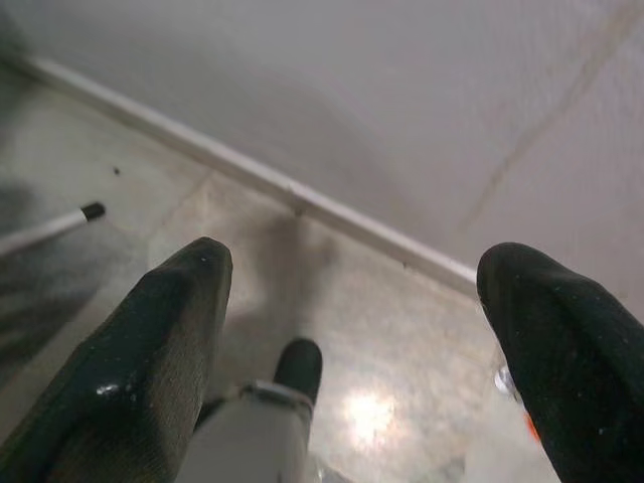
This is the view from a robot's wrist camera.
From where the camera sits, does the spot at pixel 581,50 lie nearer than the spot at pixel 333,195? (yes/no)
yes
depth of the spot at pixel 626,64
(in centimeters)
20.7 cm
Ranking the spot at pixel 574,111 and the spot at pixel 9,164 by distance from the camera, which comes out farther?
the spot at pixel 9,164
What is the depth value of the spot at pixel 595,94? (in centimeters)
22.8 cm
